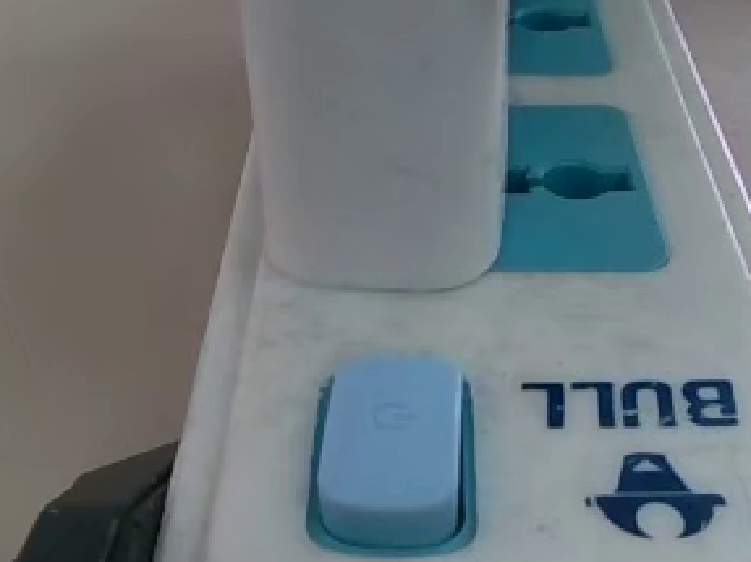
Input: How much is the width of the blue switch @ (391, 458)? Answer in a sentence.
Output: The blue switch @ (391, 458) has a width of 1.2 cm.
Input: Can you tell how far the white charger @ (359, 27) is from the camera? Answer in a sentence.
Output: The white charger @ (359, 27) sits 8.4 cm from the camera.
Input: Depth to the blue switch @ (391, 458), please. Answer in a sentence.
Output: Relative to the camera, the blue switch @ (391, 458) sits at a depth of 8.0 cm.
